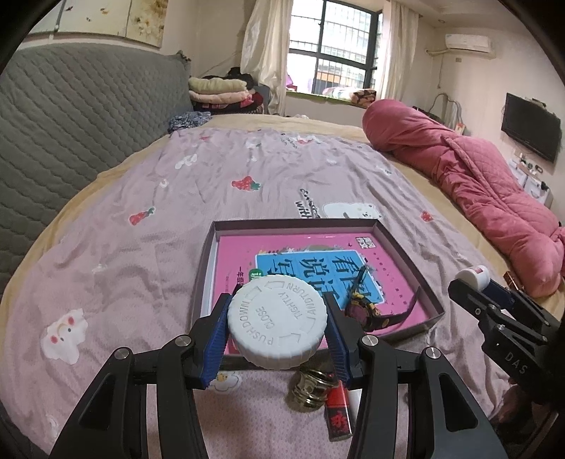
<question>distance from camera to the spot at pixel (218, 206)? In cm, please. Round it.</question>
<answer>44 cm</answer>
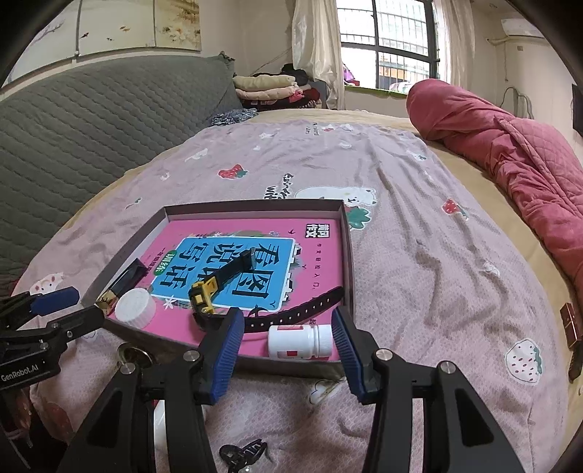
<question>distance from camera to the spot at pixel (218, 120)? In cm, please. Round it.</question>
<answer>118 cm</answer>
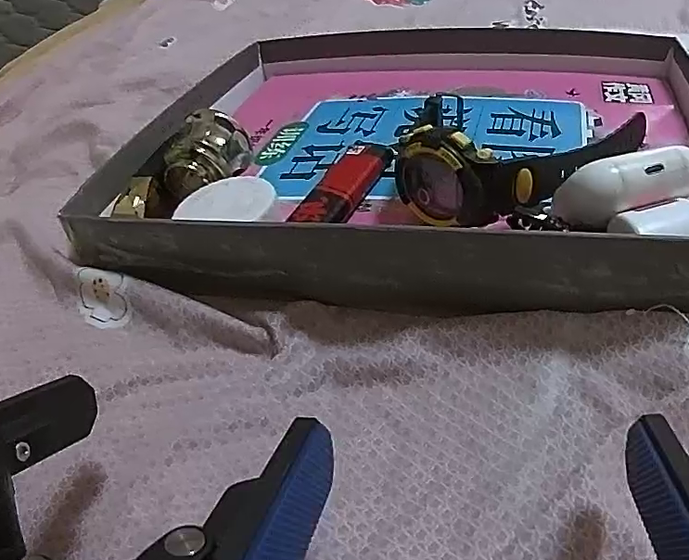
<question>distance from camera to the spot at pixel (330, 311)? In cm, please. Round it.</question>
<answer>22 cm</answer>
